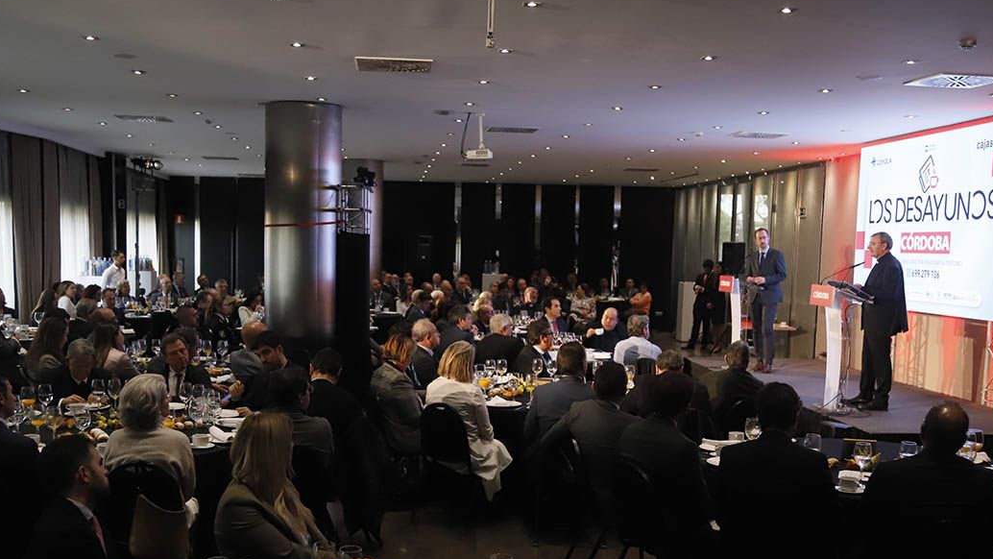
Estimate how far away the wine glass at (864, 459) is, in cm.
566.0
